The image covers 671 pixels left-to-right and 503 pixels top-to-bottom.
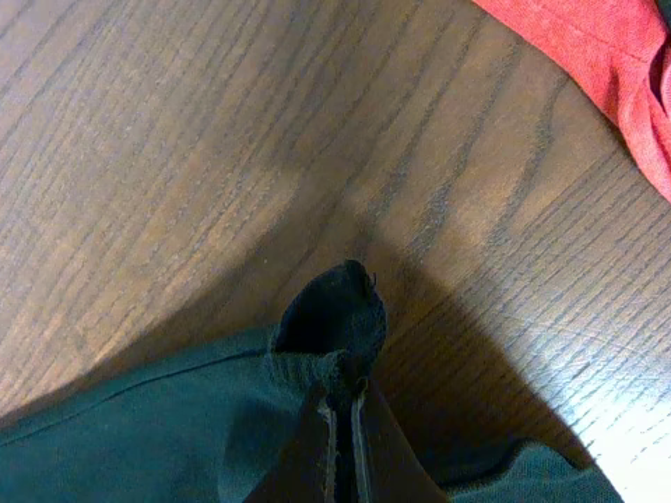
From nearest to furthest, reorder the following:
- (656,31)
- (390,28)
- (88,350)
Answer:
(656,31), (390,28), (88,350)

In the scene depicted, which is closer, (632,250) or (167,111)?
(632,250)

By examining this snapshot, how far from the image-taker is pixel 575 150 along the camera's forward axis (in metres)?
0.156

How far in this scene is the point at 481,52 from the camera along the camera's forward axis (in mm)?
161

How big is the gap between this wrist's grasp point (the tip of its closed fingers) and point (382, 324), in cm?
8.5

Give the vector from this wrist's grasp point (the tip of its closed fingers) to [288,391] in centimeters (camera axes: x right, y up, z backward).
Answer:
(-2.1, -2.5, -9.6)

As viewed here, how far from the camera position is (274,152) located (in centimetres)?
18.6

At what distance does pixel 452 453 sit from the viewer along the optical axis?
0.177 m

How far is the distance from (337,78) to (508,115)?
0.215ft

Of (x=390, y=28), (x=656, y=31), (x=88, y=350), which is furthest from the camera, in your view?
(x=88, y=350)

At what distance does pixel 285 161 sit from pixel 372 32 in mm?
59

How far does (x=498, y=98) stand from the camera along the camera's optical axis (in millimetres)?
161

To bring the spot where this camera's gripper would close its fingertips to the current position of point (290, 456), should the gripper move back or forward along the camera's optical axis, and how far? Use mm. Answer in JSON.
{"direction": "back", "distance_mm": 32}

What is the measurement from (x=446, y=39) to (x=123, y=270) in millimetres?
170

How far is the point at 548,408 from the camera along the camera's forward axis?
166 mm

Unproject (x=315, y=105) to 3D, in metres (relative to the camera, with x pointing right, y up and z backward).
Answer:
(-0.008, 0.058, -0.180)

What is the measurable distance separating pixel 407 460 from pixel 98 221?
198 millimetres

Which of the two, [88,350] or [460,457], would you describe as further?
[88,350]

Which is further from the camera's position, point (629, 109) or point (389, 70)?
point (389, 70)

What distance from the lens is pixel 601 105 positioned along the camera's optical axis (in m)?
0.148

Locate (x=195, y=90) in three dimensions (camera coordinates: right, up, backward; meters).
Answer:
(-0.060, 0.069, -0.194)

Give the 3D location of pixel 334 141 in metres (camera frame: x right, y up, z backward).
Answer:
(0.000, 0.043, -0.179)

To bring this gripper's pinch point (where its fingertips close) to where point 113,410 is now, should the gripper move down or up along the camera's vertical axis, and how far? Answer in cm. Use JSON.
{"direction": "down", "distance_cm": 4.2}

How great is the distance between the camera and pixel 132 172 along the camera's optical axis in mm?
206

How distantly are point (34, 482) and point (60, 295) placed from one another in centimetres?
10.5

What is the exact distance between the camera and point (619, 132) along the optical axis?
0.152 metres

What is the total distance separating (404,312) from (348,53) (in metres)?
0.103
